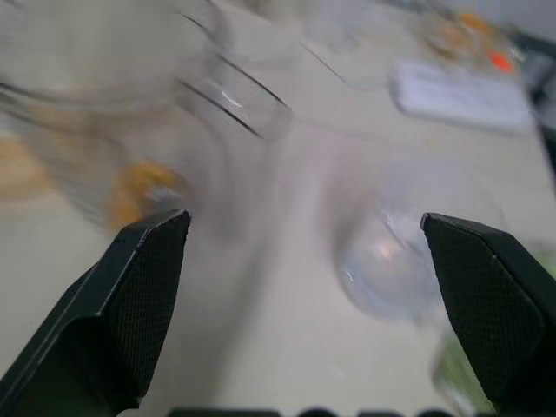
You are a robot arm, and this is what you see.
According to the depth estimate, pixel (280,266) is 0.31 metres from the camera.
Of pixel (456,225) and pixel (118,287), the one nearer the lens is pixel (118,287).
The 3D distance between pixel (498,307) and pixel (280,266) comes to 0.25 metres.
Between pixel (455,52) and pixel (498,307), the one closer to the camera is pixel (498,307).
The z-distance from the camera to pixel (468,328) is 0.08 metres.
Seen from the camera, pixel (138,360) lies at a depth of 0.07 metres.
